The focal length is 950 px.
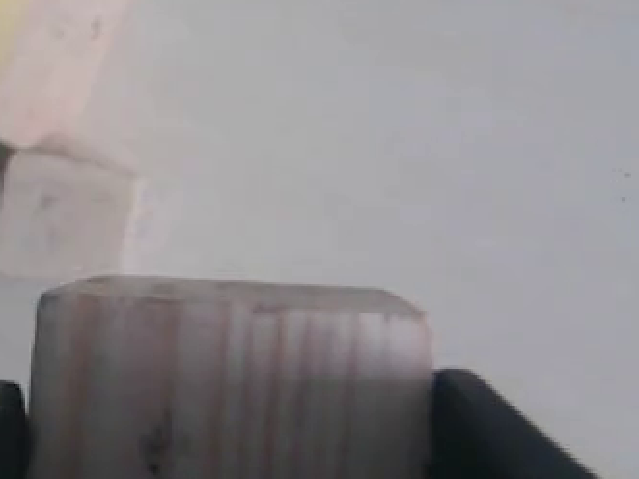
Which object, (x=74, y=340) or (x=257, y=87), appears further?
(x=257, y=87)

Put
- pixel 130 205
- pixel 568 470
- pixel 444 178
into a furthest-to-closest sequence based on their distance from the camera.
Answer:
pixel 444 178 > pixel 130 205 > pixel 568 470

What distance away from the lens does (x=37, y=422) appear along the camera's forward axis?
0.347 feet

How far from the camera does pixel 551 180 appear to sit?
0.31 metres

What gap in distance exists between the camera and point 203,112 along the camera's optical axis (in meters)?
0.32

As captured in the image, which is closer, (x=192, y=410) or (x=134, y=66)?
(x=192, y=410)

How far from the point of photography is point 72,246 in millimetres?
273

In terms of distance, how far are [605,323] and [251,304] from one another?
22.1 centimetres

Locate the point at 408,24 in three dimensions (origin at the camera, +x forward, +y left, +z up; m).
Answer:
(0.316, -0.029, 0.071)

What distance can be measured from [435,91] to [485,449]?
0.23 metres

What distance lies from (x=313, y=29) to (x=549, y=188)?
0.09 m

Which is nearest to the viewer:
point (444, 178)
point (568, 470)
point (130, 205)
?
point (568, 470)

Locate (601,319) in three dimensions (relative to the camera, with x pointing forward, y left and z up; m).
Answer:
(0.307, -0.085, -0.024)

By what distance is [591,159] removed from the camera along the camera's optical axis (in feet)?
1.02

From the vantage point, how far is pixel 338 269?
31.0 centimetres

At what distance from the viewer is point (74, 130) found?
0.31m

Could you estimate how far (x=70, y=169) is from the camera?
0.903ft

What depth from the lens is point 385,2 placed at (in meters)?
0.32

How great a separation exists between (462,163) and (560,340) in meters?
0.06

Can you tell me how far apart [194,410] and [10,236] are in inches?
7.32

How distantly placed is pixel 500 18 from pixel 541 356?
10.8 cm

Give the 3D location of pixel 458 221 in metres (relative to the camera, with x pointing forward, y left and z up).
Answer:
(0.311, -0.044, 0.006)

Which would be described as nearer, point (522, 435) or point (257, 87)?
point (522, 435)
